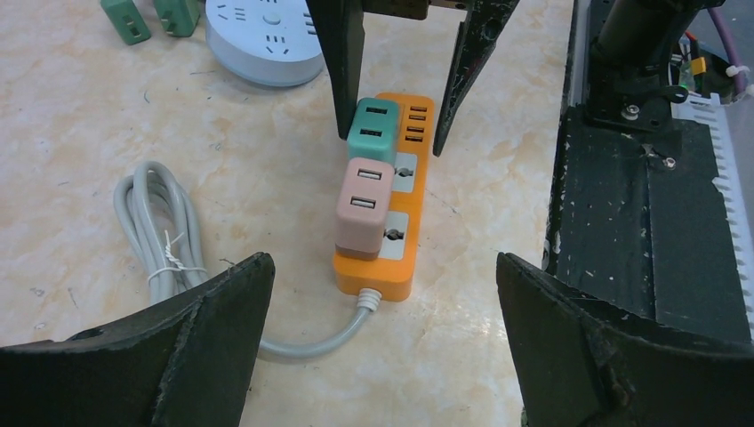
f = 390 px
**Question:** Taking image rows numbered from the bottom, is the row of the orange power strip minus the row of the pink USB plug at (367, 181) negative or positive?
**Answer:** Negative

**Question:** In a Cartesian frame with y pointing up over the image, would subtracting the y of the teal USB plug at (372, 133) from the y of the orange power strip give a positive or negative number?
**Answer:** Negative

